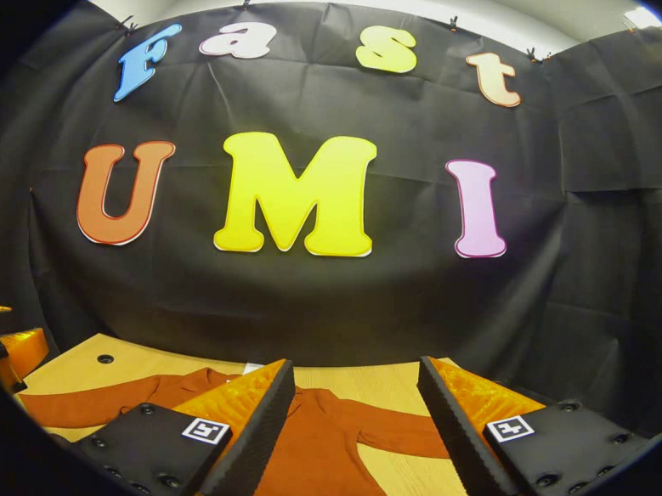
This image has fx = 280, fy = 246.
In this photo, of point (479, 339) and point (237, 188), the more distant one is point (479, 339).
The image puts point (342, 305) at a depth of 66 cm.
distance from point (342, 305) to point (252, 141) is roughly 52 cm
Point (556, 391) is at a depth of 53 cm.
The camera is separated from point (435, 314) by 71 cm.
As far as I can tell, point (347, 133) is 67 cm from the camera.
Going straight from point (347, 133) to point (479, 339) covers 81 cm.
Measured from the camera, point (252, 141) is 63 cm away.
